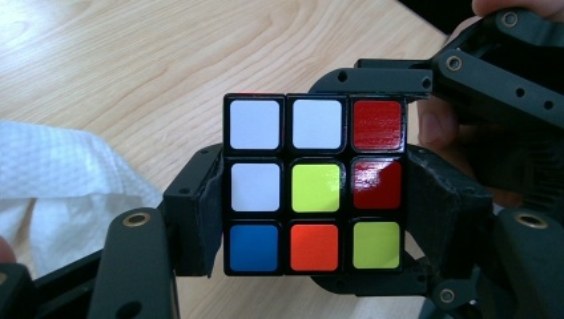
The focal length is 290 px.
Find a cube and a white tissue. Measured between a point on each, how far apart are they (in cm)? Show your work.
Cube: at (315, 186), depth ≈ 8.9 cm
White tissue: at (60, 192), depth ≈ 13.8 cm
Gap in the image plane ≈ 11.7 cm
Depth gap = 13.8 - 8.9 = 4.9 cm
Distance = √(gap in the image plane² + depth gap²) = √(11.7² + 4.9²) = 12.7 cm
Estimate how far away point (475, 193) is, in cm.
6.4
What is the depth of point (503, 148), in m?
0.12
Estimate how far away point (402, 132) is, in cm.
8.7
